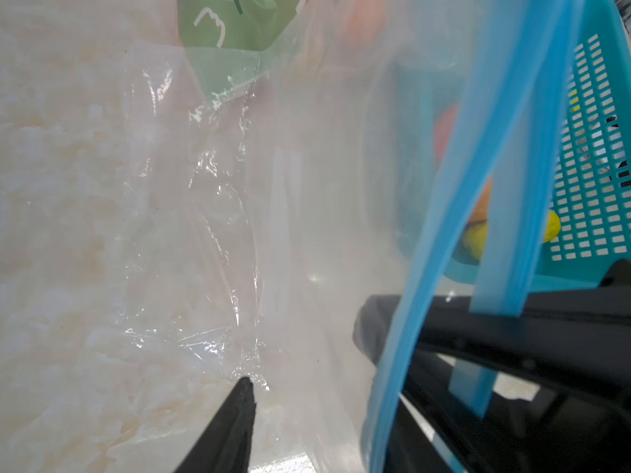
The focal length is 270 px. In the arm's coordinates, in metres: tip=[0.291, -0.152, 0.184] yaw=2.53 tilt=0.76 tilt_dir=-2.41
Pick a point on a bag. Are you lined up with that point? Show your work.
Bag: at (222, 212)
Going straight down, the gripper lands at: (275, 344)
Gap right in the image: about -0.057 m
Gap up in the image: about 0.119 m
Image right, in the arm's axes = (cos(yaw), sin(yaw)) = (cos(2.53), sin(2.53)) = (-0.819, 0.574)
Image up, in the arm's axes = (-sin(yaw), cos(yaw)) = (-0.574, -0.819)
Move = gap right * image right + gap up * image up = -0.057 * (-0.819, 0.574) + 0.119 * (-0.574, -0.819) = (-0.022, -0.130) m
Goal = tip + move = (0.291, -0.152) + (-0.022, -0.130) = (0.269, -0.282) m
Length of the move = sqrt((-0.022)^2 + (-0.130)^2) = 0.132 m
Lined up (within 0.02 m)? 0.132 >= 0.02, so no
